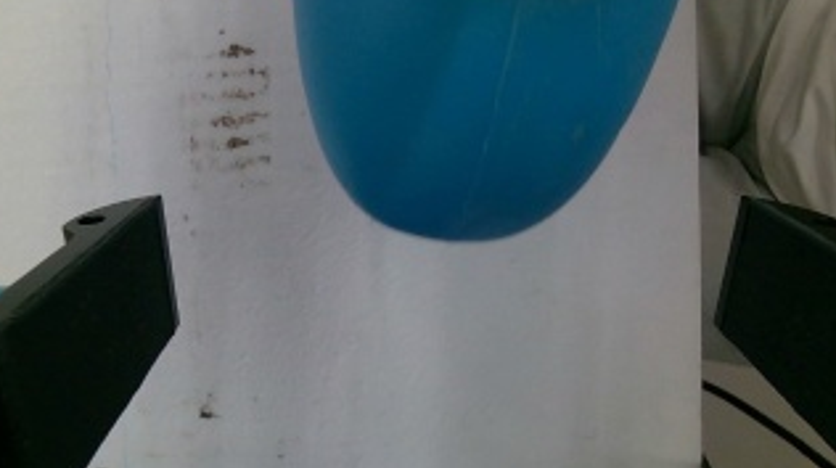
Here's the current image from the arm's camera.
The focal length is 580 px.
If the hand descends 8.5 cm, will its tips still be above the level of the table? Yes
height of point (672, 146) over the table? 0.0 cm
